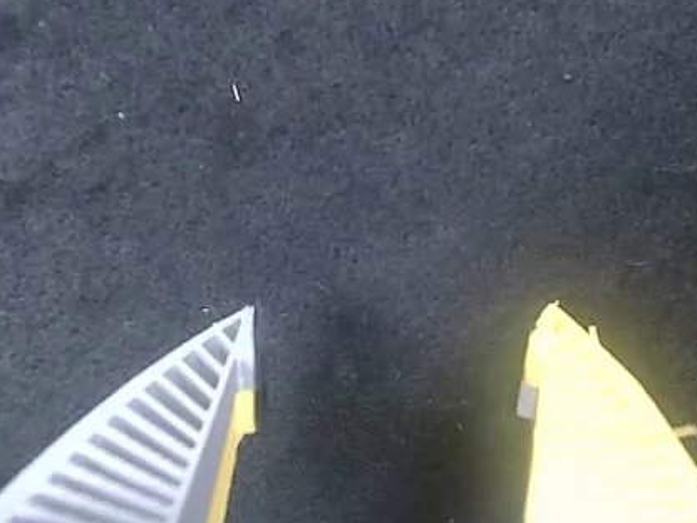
The point at x=558, y=69 — depth?
[A] 7.3 centimetres [B] 14.8 centimetres

[B] 14.8 centimetres

In this image, is the point at x=389, y=49 over 7 centimetres away from the camera?
[A] Yes [B] No

[A] Yes

Estimate the distance between the camera and the point at x=607, y=36.
[A] 14.9 centimetres [B] 23.7 centimetres

[A] 14.9 centimetres

what is distance of the point at x=282, y=176 to the camera
[A] 14.5 centimetres [B] 7.1 centimetres

[A] 14.5 centimetres

Estimate how far from the lens the point at x=372, y=307 is.
[A] 43.0 centimetres [B] 15.0 centimetres [C] 8.9 centimetres [D] 25.4 centimetres

[B] 15.0 centimetres

Give me the depth of the point at x=77, y=86.
[A] 21.5 centimetres [B] 13.9 centimetres

[B] 13.9 centimetres

Given 23 centimetres, is the point at x=104, y=4 nearer the camera than that?
[A] No [B] Yes

[B] Yes

